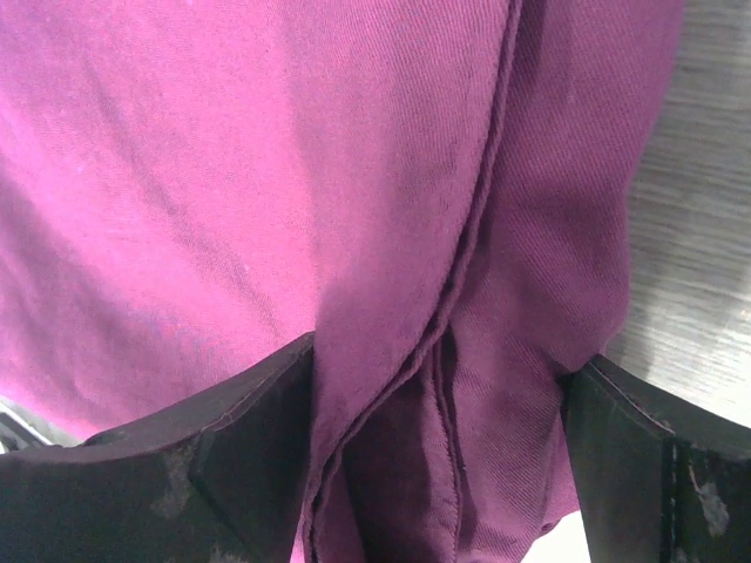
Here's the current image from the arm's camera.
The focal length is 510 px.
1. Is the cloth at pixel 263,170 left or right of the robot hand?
left
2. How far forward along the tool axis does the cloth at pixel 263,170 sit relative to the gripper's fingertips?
0.044 metres
